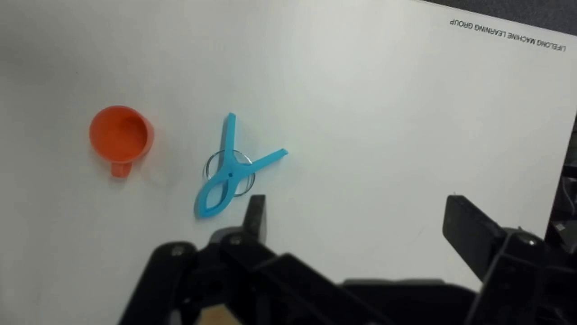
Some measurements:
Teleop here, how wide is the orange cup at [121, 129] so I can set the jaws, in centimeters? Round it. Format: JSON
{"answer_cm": 6}

